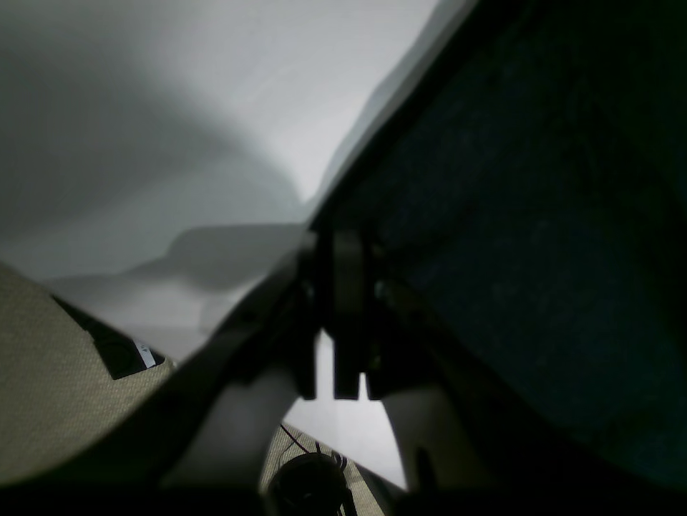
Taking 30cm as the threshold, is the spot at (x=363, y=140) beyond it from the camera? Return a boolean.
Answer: false
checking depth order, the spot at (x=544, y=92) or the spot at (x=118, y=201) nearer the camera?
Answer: the spot at (x=118, y=201)
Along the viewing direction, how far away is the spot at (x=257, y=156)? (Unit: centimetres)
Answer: 12.0cm
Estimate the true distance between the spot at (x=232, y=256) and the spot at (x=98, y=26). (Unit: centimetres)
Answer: 7.1cm
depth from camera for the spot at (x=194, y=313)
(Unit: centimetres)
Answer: 12.2cm
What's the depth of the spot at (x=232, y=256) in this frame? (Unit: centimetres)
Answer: 12.3cm
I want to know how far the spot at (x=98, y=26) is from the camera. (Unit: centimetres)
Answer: 10.1cm
